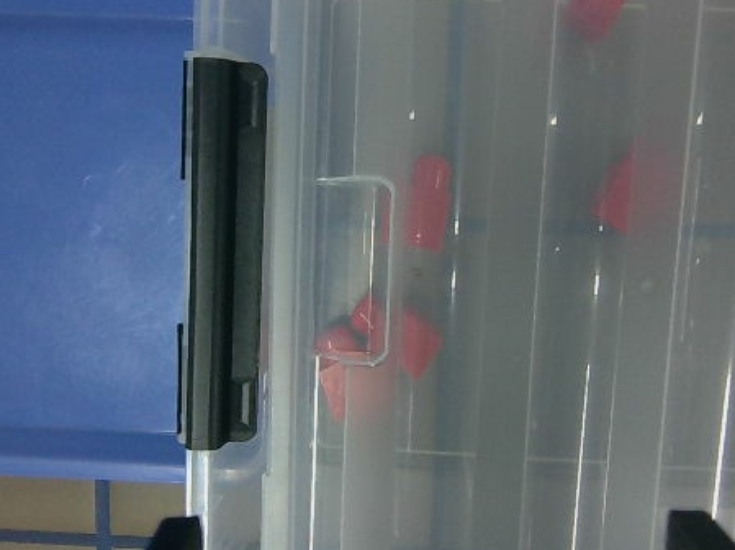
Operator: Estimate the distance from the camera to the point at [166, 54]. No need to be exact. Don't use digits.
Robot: Four hundred eighty-seven millimetres.
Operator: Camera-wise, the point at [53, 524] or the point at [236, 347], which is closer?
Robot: The point at [236, 347].
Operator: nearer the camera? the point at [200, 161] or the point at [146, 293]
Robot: The point at [200, 161].
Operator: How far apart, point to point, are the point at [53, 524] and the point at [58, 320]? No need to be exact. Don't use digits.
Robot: One hundred forty-nine millimetres.
